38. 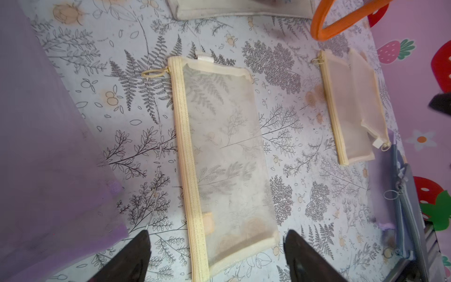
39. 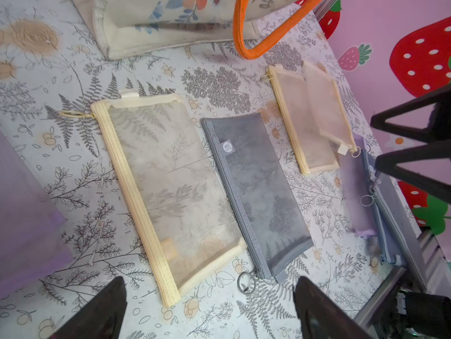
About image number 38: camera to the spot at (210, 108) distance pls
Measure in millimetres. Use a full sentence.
The camera sees the spot at (210, 108) at a depth of 200 millimetres.

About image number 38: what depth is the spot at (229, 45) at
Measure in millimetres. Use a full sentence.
The camera sees the spot at (229, 45) at a depth of 232 millimetres.

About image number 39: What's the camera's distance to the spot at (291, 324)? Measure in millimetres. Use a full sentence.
The spot at (291, 324) is at a depth of 256 millimetres.

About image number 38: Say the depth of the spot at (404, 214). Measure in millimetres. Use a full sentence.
The distance between the lens and the spot at (404, 214) is 332 millimetres.

